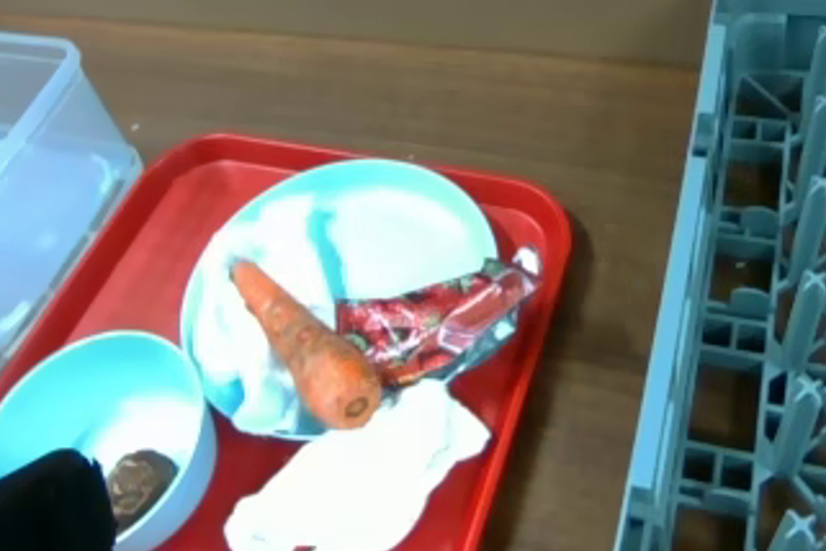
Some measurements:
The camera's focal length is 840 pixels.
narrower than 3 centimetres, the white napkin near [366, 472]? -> No.
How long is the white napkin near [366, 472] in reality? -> Physically, the white napkin near [366, 472] is about 12 centimetres in length.
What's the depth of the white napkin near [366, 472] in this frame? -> From the lens, the white napkin near [366, 472] is about 39 centimetres away.
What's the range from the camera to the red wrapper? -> From where the picture was taken, the red wrapper is about 43 centimetres away.
